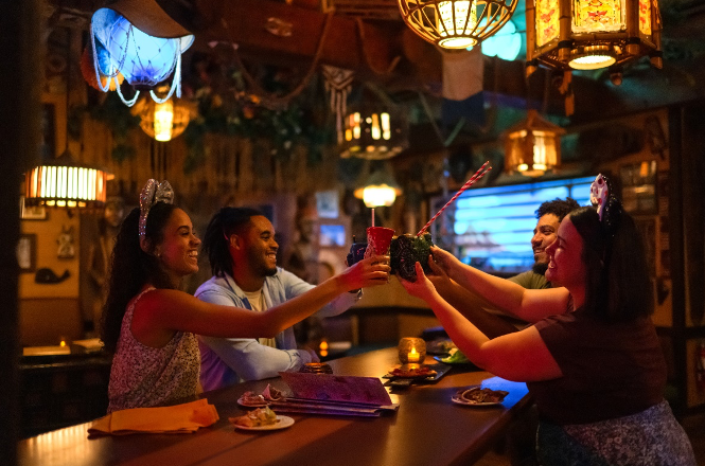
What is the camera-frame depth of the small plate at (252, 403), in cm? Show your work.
Opposite edges: (236, 401), (268, 405)
Physical size parallel to the image plane ~ 11.2 cm
Size in the image = sqrt((268 - 236)**2 + (405 - 401)**2) = 32 px
Focal length ~ 650 px
Depth = focal length * physical size / size in the image = 650 * 11.2 / 32 = 227.5 cm
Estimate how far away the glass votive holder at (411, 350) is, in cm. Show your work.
Opposite edges: (398, 350), (426, 350)
Physical size parallel to the image plane ~ 13.3 cm
Size in the image = 426 - 398 = 28 px
Depth = focal length * physical size / size in the image = 650 * 13.3 / 28 = 308.8 cm
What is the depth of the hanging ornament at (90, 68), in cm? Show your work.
Opposite edges: (83, 48), (122, 82)
Physical size parallel to the image plane ~ 27.4 cm
Size in the image = sqrt((122 - 83)**2 + (82 - 48)**2) = 52 px
Depth = focal length * physical size / size in the image = 650 * 27.4 / 52 = 342.5 cm
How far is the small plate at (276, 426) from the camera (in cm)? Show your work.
Opposite edges: (236, 429), (292, 418)
Physical size parallel to the image plane ~ 17.6 cm
Size in the image = sqrt((292 - 236)**2 + (429 - 418)**2) = 57 px
Depth = focal length * physical size / size in the image = 650 * 17.6 / 57 = 200.7 cm
